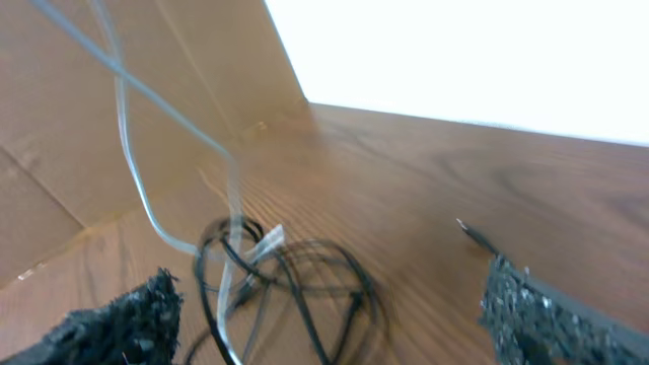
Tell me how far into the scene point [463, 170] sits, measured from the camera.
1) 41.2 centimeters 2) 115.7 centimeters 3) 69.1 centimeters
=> 1
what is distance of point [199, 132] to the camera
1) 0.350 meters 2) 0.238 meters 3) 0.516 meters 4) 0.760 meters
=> 4
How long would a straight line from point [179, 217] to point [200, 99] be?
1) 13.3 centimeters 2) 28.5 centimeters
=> 2
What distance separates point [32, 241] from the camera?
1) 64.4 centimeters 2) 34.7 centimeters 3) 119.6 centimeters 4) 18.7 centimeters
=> 1
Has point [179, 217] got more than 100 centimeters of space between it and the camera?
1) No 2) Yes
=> 1
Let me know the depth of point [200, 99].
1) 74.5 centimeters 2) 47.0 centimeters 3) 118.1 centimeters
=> 1
